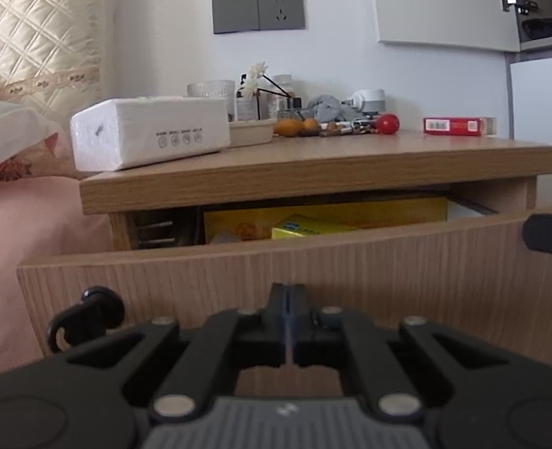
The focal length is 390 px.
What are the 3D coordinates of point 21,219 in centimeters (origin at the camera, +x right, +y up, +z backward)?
(-24.8, 0.1, -31.3)

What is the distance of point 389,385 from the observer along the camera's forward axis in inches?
2.62

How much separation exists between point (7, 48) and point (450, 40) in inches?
33.14

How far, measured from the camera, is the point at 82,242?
0.39m

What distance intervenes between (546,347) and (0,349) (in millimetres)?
356

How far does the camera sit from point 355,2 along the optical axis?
64.7 centimetres

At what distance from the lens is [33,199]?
0.36 metres

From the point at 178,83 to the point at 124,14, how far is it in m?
0.19

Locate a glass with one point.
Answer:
[211,91]

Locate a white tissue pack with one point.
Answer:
(149, 134)

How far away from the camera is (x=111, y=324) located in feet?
0.52

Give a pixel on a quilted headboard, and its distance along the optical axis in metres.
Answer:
[25, 15], 0.466 metres

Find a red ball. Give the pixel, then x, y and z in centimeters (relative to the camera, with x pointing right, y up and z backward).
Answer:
(388, 122), at (15.2, 13.7, -48.8)

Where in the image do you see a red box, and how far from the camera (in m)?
(458, 125), 0.415 m

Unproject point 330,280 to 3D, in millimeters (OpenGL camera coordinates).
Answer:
(23, -24, -164)

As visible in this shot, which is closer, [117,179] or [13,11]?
[117,179]

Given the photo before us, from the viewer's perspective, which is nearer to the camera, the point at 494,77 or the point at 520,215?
the point at 520,215

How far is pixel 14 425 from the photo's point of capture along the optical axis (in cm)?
4.7

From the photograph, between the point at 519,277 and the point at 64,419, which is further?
the point at 519,277

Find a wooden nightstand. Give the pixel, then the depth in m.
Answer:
(318, 165), 0.259 m

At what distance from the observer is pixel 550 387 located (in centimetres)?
5.5

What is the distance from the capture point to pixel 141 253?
0.560 feet

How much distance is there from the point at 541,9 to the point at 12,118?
105.4 centimetres
